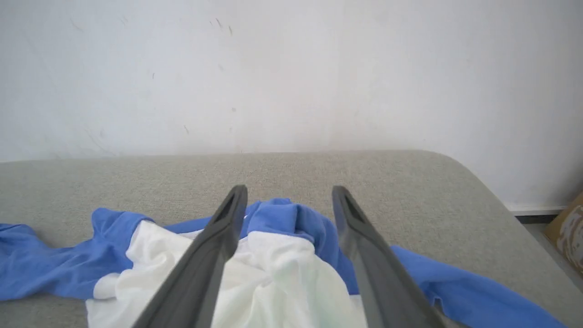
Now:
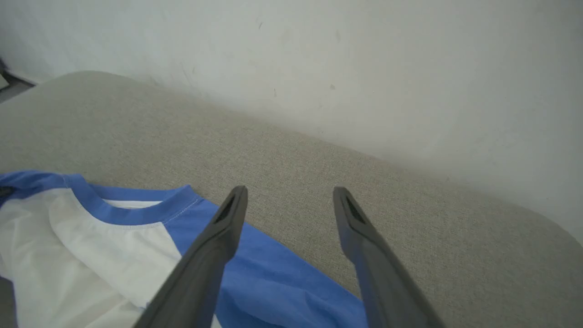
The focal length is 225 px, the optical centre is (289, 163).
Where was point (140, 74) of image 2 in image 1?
[46, 153]
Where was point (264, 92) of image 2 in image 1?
[177, 130]
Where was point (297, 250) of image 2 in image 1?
hidden
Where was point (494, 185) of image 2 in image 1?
[384, 144]
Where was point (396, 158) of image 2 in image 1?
[307, 150]
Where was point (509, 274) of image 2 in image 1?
[402, 191]
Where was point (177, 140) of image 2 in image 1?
[94, 190]
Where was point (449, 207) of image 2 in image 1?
[347, 163]
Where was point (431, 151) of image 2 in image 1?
[329, 134]
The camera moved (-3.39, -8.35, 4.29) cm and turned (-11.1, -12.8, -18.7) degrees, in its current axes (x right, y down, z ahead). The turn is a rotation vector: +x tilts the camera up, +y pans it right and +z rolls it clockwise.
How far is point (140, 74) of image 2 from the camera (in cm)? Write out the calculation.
Match in image 1: (46, 153)
Lens distortion: too large to triangulate
Estimated depth ≈ 62.9 cm
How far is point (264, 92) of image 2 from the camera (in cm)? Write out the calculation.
Match in image 1: (177, 130)
Lens distortion: small
Without the rotation = (177, 130) rotated by (11.1, 12.8, 18.7) degrees = (252, 62)
Disparity in y = 62 - 92 = -30 px
Pixels from centre = 62 - 163 = -101 px
Depth = (focal length · move down - pixels from centre · move ahead) / disparity = (225 · (-8.35) - (-101) · 4.29) / (-30) = (-1878.75 - (-433.29)) / (-30) = -1445.46 / (-30) = 48.2 cm
